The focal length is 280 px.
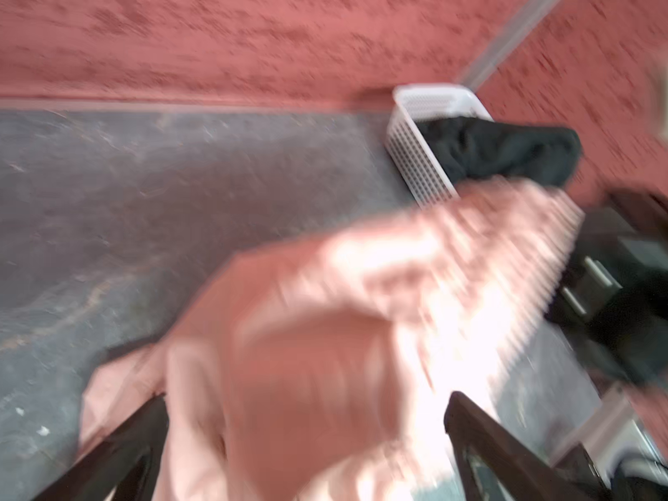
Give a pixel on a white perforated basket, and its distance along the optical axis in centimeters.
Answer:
(417, 160), 56.5 centimeters

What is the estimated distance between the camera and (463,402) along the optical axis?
91mm

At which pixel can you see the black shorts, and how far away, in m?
[507,147], 0.573 m

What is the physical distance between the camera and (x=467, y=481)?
0.088 meters

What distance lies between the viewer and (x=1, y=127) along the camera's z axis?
0.329m

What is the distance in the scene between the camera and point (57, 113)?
0.368 m

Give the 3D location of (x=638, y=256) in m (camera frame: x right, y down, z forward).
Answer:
(0.145, 0.003, 0.150)

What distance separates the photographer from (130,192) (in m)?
0.371

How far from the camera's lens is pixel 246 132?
0.500m

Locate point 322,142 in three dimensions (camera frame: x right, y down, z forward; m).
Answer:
(-0.027, -0.206, 0.574)

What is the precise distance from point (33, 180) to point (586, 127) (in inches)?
37.55

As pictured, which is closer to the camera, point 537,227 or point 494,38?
point 537,227

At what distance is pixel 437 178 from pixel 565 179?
23.7 centimetres

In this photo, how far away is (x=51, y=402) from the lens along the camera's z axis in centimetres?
26.0

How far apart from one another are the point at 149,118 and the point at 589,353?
22.34 inches

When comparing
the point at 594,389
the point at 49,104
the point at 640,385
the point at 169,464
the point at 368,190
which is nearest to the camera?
the point at 640,385

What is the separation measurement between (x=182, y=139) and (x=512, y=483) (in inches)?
20.43

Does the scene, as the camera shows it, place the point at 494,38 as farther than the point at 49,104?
Yes

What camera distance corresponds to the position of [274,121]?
540 millimetres
